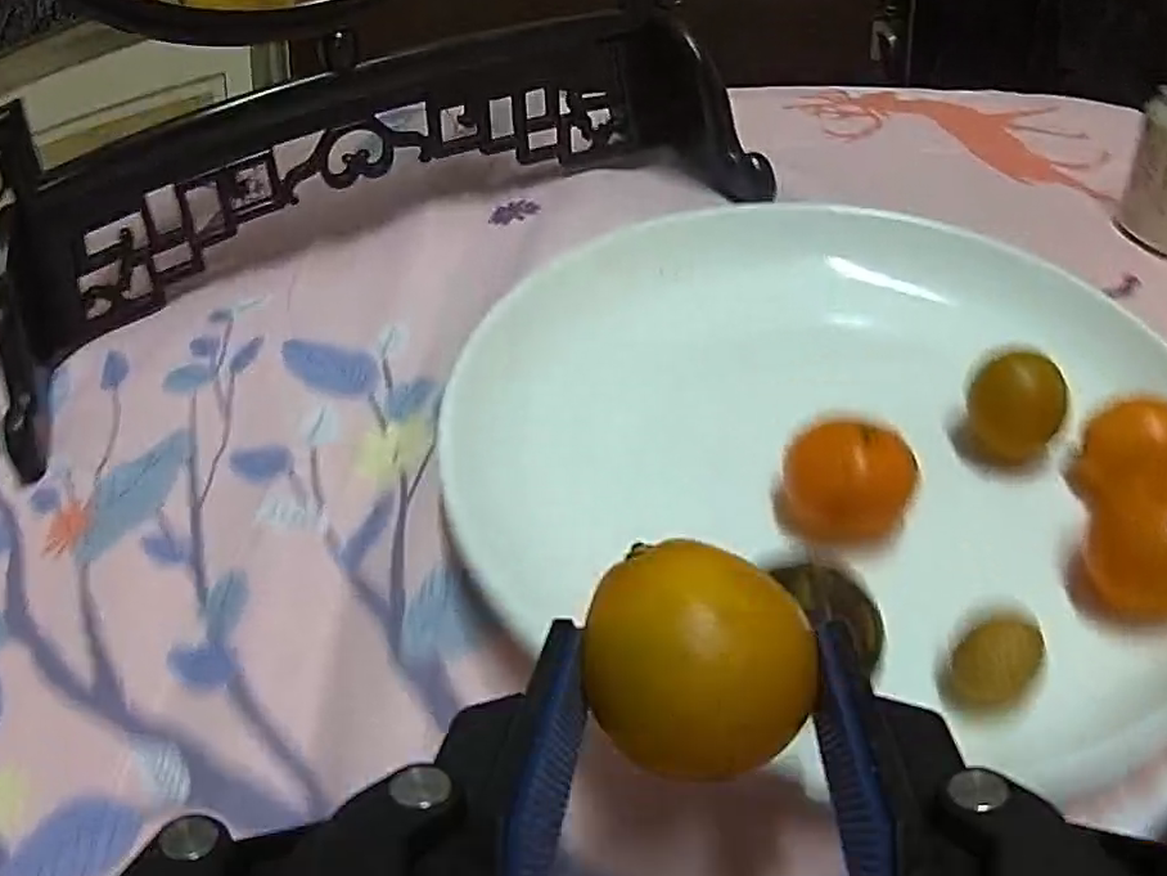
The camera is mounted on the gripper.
Side to side, the width of the yellow-orange fruit seen at (699, 659) is about 1.4 inches.
Between the yellow-orange fruit seen at (699, 659) and the white plate seen at (645, 369), the one closer to the camera is the yellow-orange fruit.
